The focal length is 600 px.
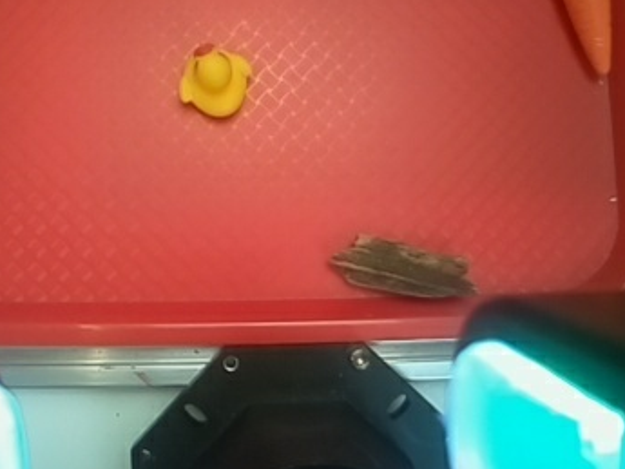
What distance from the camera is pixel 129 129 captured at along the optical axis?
273mm

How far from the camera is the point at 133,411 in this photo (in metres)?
0.28

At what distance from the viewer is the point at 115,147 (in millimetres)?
272

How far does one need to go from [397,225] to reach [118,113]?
14.2 cm

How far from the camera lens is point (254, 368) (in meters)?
0.27

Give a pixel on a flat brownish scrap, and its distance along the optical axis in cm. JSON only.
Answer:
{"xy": [401, 265], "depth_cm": 27.8}

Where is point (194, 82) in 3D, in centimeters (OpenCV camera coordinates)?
(-5.4, -7.1, 27.2)

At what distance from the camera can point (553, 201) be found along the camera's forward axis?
0.977 feet

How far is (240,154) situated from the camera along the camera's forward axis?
0.28 m

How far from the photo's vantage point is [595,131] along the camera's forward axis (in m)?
0.30

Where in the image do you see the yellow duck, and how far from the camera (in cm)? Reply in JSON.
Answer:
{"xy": [212, 82], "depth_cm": 27.0}

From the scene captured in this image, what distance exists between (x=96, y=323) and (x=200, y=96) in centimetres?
11.3

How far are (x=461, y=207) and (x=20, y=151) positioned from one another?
21.1cm

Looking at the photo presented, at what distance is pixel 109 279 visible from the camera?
272 mm

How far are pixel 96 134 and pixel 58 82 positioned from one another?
32mm

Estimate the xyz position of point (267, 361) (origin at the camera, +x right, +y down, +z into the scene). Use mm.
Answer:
(-20, 56, 267)
